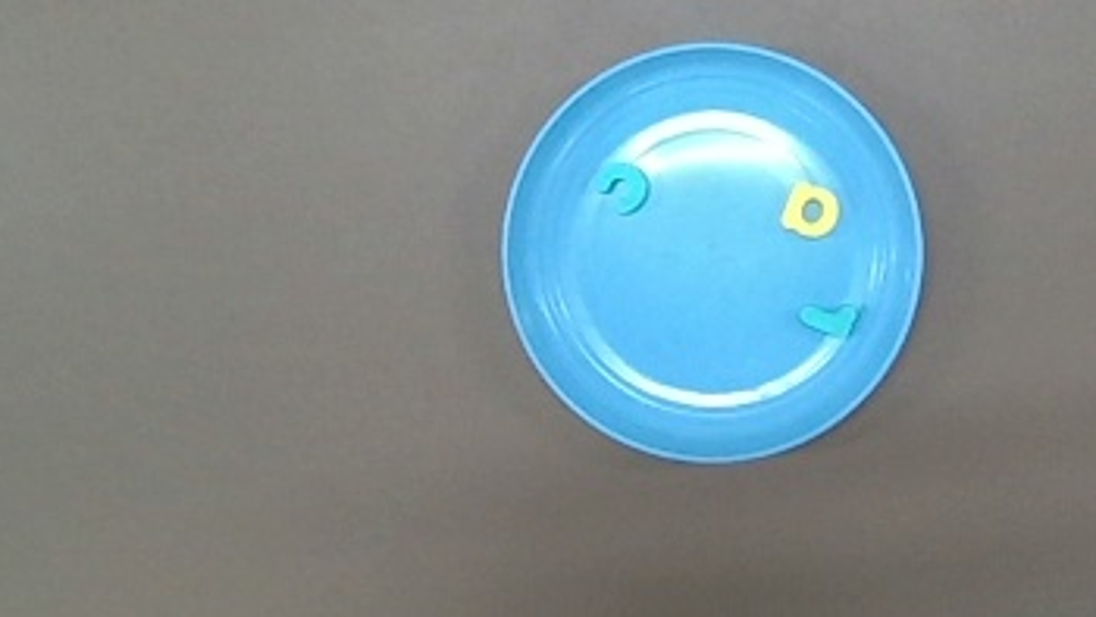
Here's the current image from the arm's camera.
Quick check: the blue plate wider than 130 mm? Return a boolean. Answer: True
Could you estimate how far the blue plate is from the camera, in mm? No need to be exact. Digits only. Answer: 591
